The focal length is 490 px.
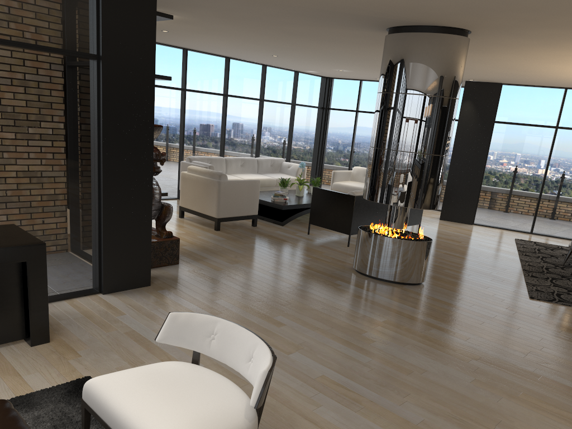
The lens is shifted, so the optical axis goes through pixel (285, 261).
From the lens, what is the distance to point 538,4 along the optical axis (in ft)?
12.5

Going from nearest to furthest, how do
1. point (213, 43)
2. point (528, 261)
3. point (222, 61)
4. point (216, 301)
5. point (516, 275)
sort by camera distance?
point (216, 301)
point (516, 275)
point (528, 261)
point (213, 43)
point (222, 61)

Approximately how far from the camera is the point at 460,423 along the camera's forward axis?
120 inches

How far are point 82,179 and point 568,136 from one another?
868 cm

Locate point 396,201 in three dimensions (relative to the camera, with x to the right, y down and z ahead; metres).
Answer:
(1.22, -0.66, 5.46)

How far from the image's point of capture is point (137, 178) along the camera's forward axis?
14.6 ft

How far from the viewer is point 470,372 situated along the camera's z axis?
12.2 feet

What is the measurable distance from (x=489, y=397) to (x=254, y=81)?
8534 mm

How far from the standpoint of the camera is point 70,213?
13.8 feet

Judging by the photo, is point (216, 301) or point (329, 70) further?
point (329, 70)

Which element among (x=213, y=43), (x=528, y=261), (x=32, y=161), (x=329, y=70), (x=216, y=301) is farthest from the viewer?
(x=329, y=70)

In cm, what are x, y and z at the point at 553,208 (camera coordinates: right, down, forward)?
(514, -102, 949)

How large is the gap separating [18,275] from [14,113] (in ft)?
4.20

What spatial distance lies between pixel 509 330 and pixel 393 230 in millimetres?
1655

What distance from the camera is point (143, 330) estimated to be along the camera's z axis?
3.88 m

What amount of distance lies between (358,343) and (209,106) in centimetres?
701

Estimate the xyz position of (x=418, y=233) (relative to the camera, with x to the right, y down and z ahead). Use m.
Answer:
(1.51, -0.33, 5.65)

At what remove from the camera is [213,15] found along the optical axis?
5.59 metres

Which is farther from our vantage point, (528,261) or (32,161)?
(528,261)

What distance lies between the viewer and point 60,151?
4011 mm

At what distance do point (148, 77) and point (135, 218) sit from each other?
124 centimetres

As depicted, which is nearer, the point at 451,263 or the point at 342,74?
the point at 451,263

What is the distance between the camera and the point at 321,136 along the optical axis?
12.0 meters
